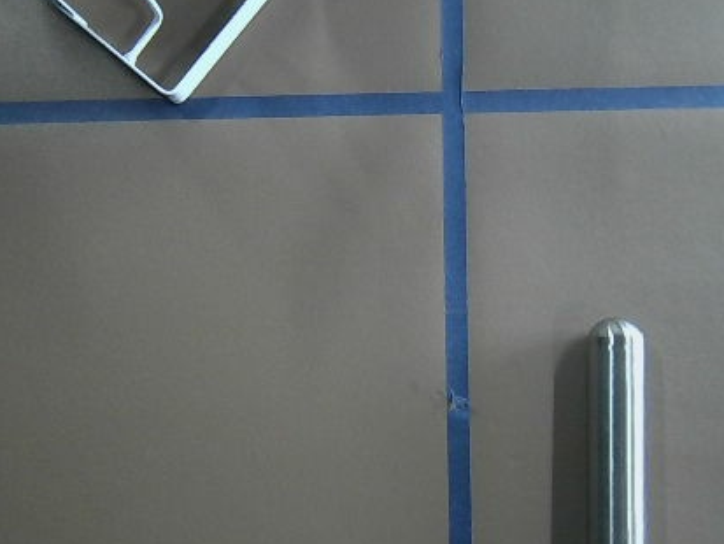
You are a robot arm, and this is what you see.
(1) Compute the depth of the surface at (353, 186) in camera coordinates. Reply in plain English.
Solution: It's roughly 36.6cm from the lens.
(2) Could you estimate how far the surface at (551, 320) is from the camera? Reply in plain English.
Solution: 35.7cm, roughly.
(3) What's the length of the vector from the surface at (353, 186) to the surface at (32, 25)? Reply in plain English.
Solution: The distance is about 16.1cm.
(4) Find the depth of the surface at (533, 78). Reply in plain English.
Solution: Roughly 36.6cm from the viewpoint.
(5) How far is the surface at (340, 171) from me, looking through this camera? Reply in plain English.
Solution: Roughly 36.7cm.
(6) Report the depth value at the surface at (32, 25). Reply in plain English.
Solution: I'd say 37.9cm.
(7) What distance separates the surface at (563, 165) from the camera? Reply in plain English.
Solution: Its depth is about 36.2cm.
(8) How far off is the surface at (710, 313) from whoever took this picture? Reply in plain English.
Solution: 35.4cm.
